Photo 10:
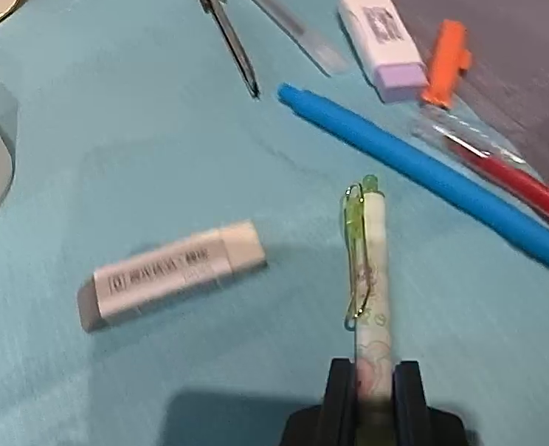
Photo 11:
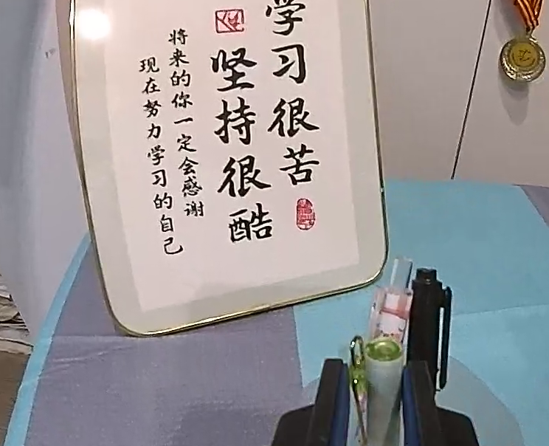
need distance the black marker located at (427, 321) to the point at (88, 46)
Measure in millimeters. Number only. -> 241
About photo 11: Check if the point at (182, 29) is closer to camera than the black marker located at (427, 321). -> no
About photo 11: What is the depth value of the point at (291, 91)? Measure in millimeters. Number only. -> 280
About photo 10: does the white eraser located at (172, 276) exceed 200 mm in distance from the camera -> no
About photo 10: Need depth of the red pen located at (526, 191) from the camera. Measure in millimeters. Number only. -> 150
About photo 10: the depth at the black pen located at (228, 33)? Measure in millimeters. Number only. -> 213
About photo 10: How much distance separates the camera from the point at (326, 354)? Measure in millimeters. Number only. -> 127
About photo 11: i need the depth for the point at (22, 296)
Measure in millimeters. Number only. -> 749
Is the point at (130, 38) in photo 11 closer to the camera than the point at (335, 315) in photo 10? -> no
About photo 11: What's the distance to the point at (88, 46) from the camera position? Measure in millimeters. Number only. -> 245
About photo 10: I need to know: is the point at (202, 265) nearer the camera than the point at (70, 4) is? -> yes
